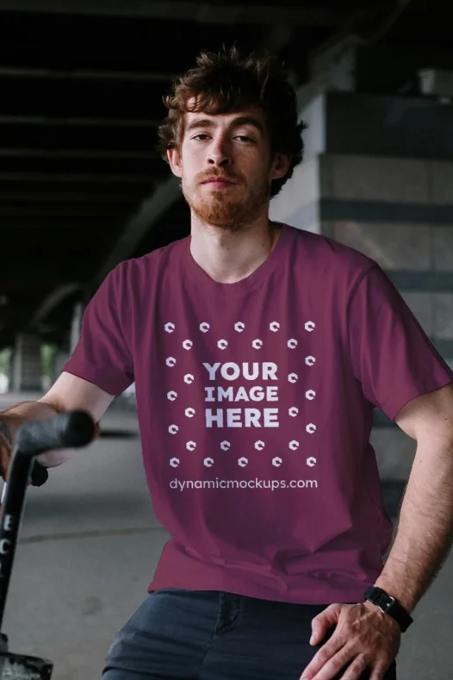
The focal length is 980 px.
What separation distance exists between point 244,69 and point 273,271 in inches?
18.3

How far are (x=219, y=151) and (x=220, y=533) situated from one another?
0.81m

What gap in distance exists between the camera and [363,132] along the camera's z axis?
31.6 feet

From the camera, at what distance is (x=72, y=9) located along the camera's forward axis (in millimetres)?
9348

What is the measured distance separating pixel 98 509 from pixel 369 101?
484 centimetres

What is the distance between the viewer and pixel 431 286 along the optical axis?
31.3ft

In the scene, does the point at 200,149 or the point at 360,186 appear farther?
the point at 360,186

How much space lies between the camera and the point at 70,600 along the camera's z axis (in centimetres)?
586

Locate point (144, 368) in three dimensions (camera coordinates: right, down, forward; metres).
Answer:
(-0.18, 0.06, 2.11)

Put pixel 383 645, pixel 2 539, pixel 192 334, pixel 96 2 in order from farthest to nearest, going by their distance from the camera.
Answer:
1. pixel 96 2
2. pixel 192 334
3. pixel 383 645
4. pixel 2 539

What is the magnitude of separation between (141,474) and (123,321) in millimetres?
11574

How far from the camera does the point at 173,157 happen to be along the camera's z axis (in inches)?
91.9

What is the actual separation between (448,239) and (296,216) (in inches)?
60.5

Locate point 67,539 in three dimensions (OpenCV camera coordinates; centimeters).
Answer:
(-128, 160, 786)

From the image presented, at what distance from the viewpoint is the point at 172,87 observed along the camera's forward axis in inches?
92.7

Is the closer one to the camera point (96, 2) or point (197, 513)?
point (197, 513)

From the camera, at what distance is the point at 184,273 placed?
7.07 ft

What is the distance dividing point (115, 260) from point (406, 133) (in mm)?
22731

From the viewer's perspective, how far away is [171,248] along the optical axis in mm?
2227

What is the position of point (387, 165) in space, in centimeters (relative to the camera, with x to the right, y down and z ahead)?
(159, -171, 957)

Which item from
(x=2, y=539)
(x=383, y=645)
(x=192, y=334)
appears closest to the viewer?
(x=2, y=539)

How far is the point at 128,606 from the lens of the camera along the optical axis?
571 cm
